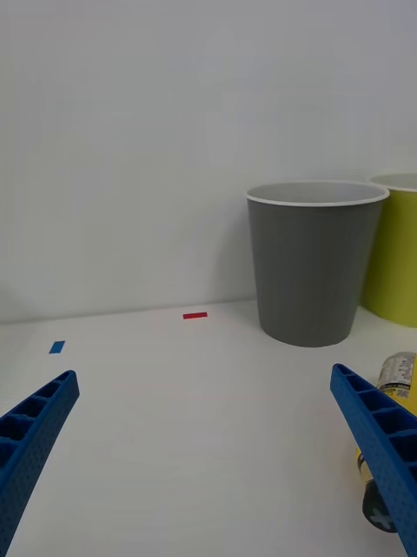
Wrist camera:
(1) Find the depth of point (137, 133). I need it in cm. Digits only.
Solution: 54.3
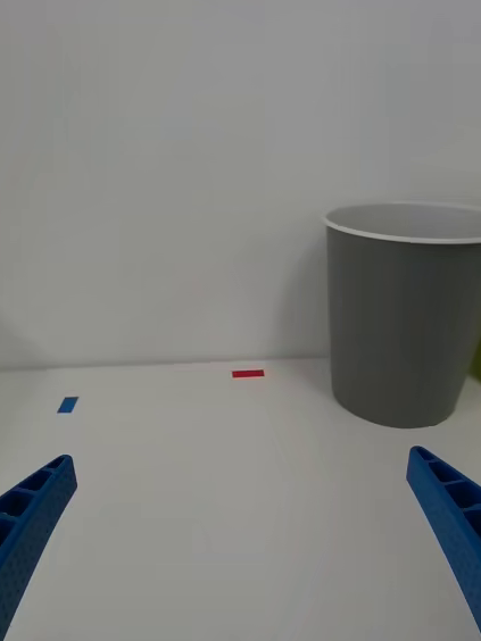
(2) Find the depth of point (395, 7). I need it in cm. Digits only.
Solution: 50.0
